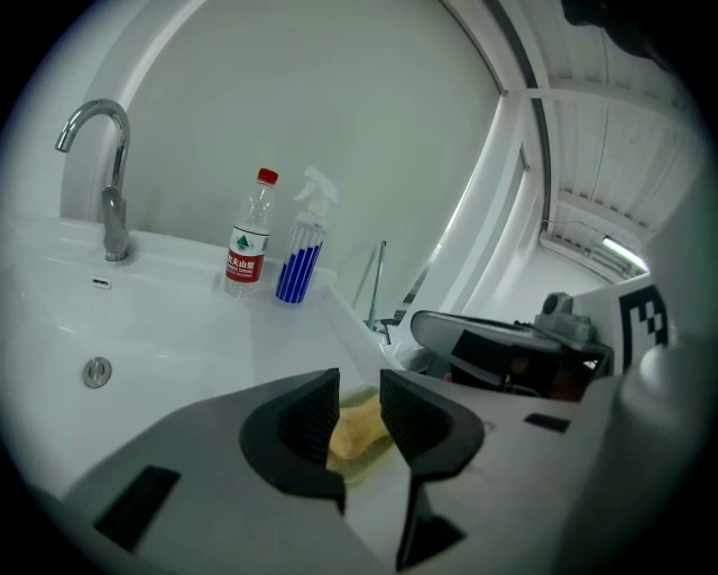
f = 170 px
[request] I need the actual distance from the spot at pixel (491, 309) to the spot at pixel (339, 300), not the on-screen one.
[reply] 223.1 centimeters
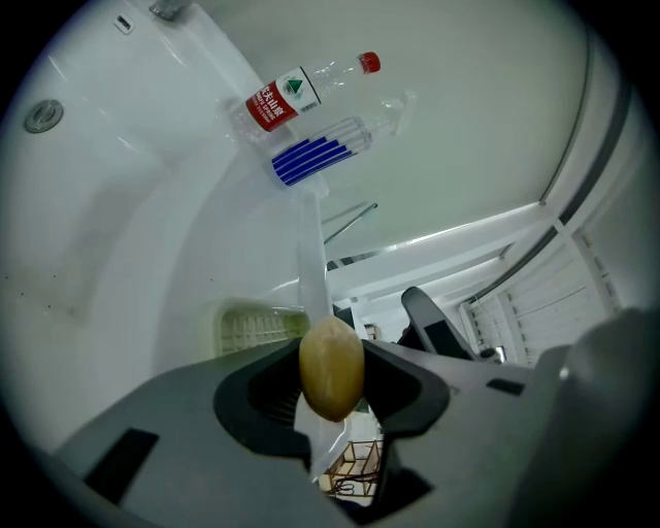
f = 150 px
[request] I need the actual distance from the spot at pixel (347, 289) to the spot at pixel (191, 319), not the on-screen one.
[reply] 107.7 centimeters
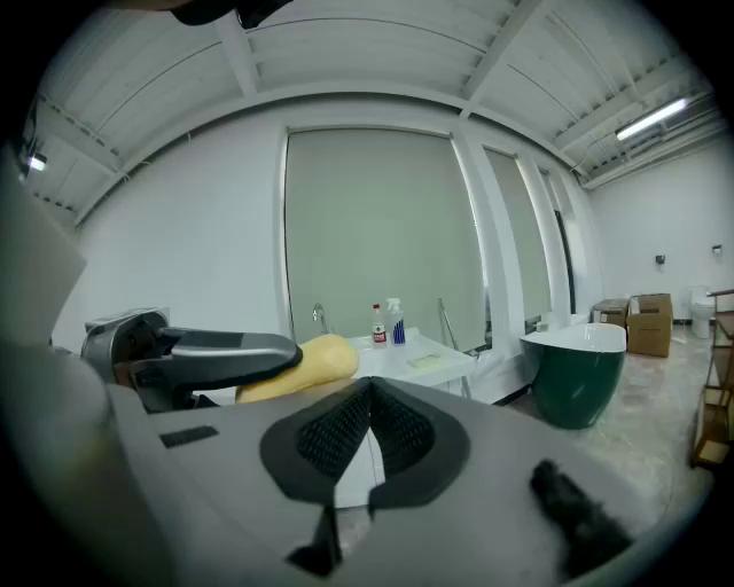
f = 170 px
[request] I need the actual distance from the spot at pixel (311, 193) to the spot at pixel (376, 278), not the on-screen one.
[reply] 77.4 centimeters
